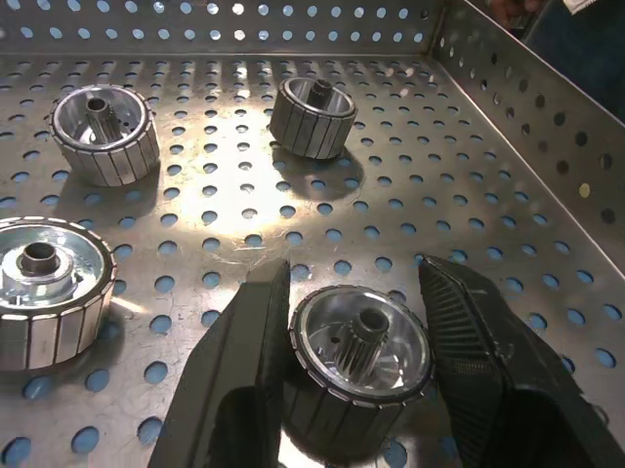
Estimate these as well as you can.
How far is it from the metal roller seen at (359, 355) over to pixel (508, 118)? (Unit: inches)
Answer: 6.7 in
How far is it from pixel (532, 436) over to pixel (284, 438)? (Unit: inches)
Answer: 2.2 in
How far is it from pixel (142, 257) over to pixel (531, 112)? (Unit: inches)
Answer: 7.4 in
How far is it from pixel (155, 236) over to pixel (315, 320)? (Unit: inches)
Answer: 2.9 in
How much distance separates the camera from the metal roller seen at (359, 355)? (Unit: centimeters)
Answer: 9.0 cm
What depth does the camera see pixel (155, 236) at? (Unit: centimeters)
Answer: 14.0 cm
